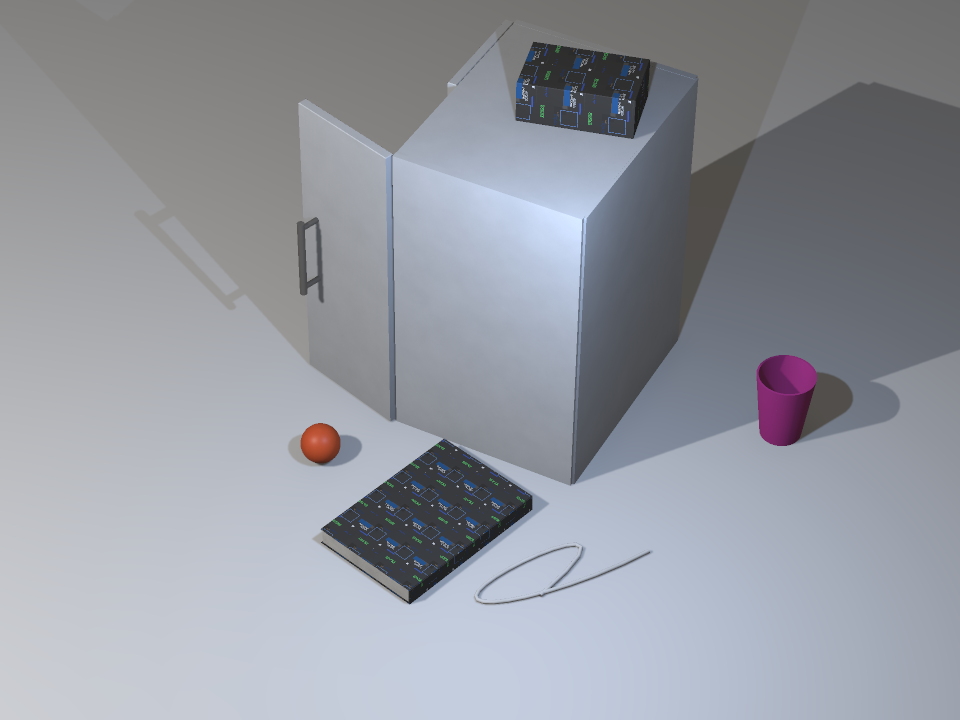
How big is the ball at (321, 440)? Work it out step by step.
Physical size ≈ 5.6 cm
Edges: (321, 423), (321, 463)
Size in pixels = 463 − 423 = 40 px
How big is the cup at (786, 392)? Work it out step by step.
Physical size ≈ 12.8 cm
Edges: (786, 355), (786, 445)
Size in pixels = 445 − 355 = 90 px
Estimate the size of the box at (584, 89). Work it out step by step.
Physical size ≈ 17.3 cm
Edges: (518, 79), (646, 100)
Size in pixels = √((646 − 518)² + (100 − 79)²) = 130 px
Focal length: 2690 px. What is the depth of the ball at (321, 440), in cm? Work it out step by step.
Distance = focal length × physical size / size in pixels = 2690 × 5.6 / 40 = 376.6 cm
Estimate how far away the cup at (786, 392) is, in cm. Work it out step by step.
Distance = focal length × physical size / size in pixels = 2690 × 12.8 / 90 = 382.6 cm
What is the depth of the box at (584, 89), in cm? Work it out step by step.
Distance = focal length × physical size / size in pixels = 2690 × 17.3 / 130 = 358.0 cm
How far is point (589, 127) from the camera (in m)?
3.577
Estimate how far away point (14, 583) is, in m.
3.615
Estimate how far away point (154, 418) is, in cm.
385.8
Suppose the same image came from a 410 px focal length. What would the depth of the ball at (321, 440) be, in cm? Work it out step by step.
Distance = focal length × physical size / size in pixels = 410 × 5.6 / 40 = 57.4 cm
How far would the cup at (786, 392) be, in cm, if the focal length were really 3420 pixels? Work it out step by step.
Distance = focal length × physical size / size in pixels = 3420 × 12.8 / 90 = 486.4 cm
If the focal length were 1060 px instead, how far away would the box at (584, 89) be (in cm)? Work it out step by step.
Distance = focal length × physical size / size in pixels = 1060 × 17.3 / 130 = 141.1 cm
